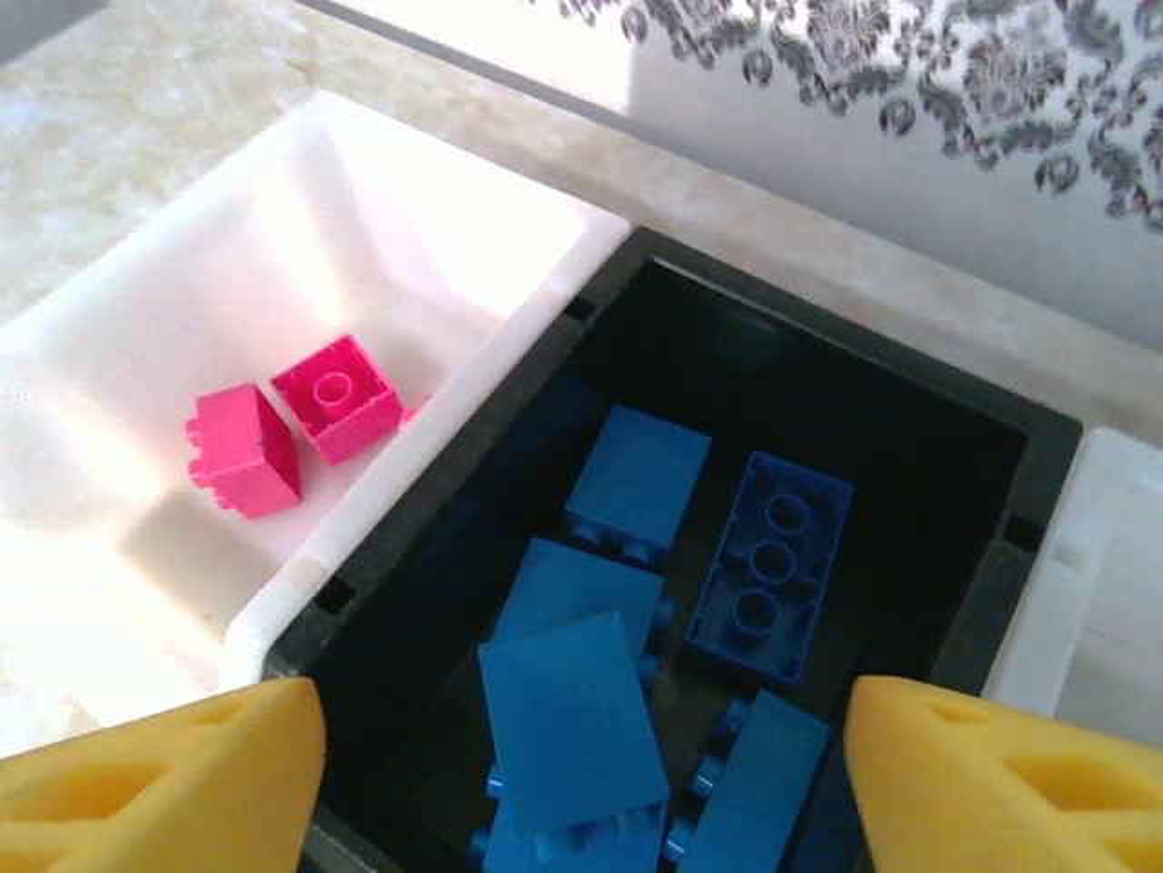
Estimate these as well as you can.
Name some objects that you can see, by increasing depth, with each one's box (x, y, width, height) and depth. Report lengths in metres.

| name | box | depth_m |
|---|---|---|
| blue toy brick | [478, 613, 191, 247] | 0.141 |
| blue toy brick | [663, 691, 167, 182] | 0.162 |
| black plastic bin | [267, 231, 814, 642] | 0.178 |
| blue toy brick | [492, 538, 171, 119] | 0.191 |
| white plastic bin | [983, 429, 180, 317] | 0.198 |
| blue toy brick | [685, 453, 167, 233] | 0.200 |
| blue toy brick | [565, 406, 146, 161] | 0.203 |
| pink toy brick | [185, 384, 117, 136] | 0.217 |
| white plastic bin | [0, 95, 631, 631] | 0.231 |
| pink toy brick | [273, 335, 132, 131] | 0.245 |

